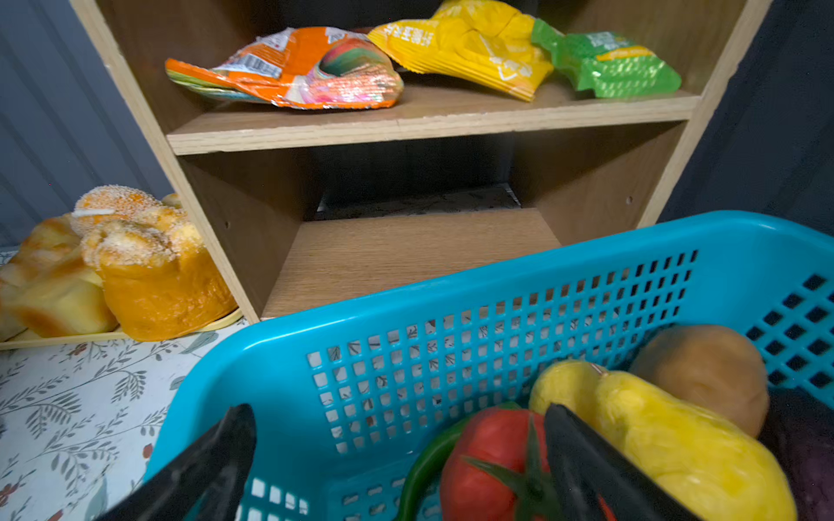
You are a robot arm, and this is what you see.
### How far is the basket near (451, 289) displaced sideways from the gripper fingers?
2.8 cm to the right, approximately.

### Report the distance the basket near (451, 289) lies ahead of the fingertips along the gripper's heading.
6.9 cm more.

